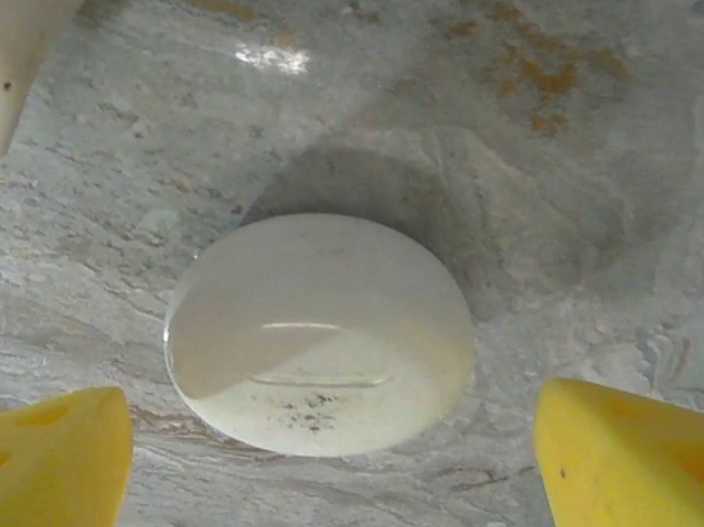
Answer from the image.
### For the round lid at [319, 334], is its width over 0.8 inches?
yes

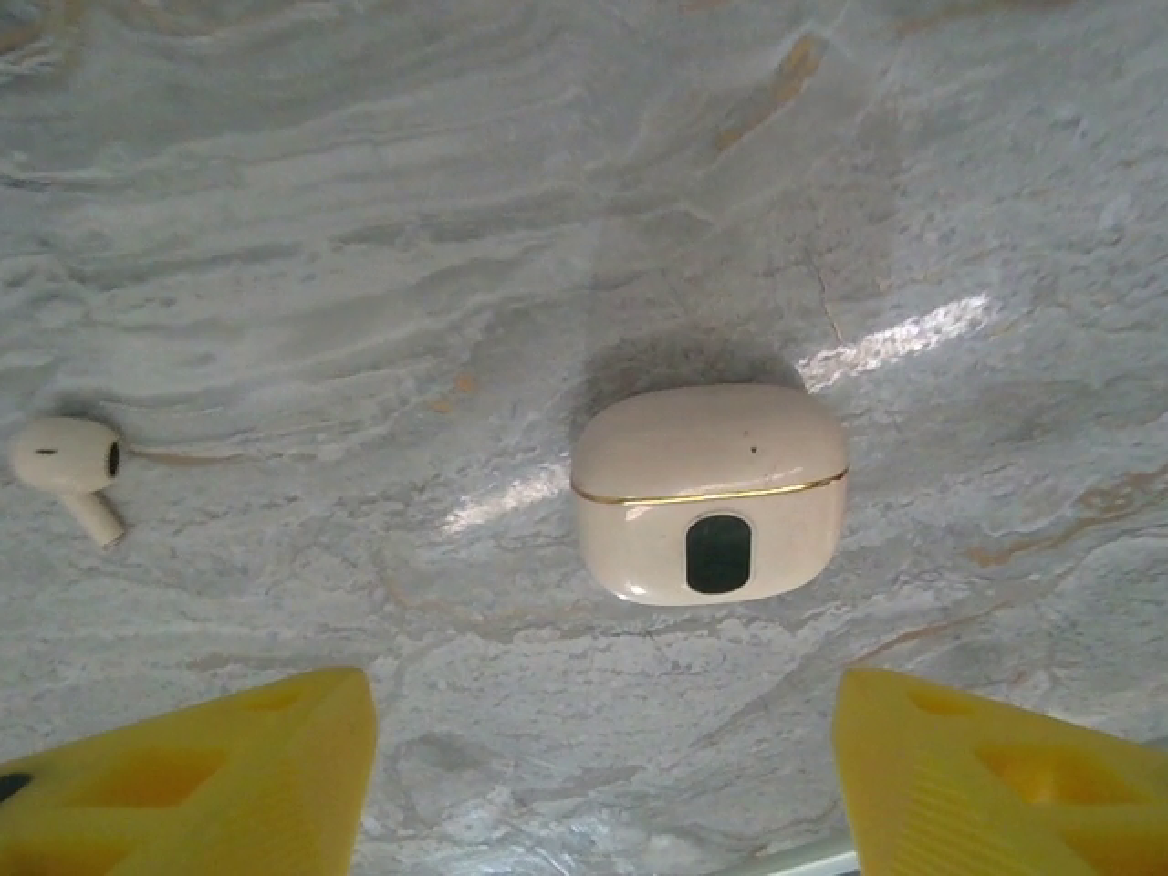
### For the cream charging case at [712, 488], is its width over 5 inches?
no

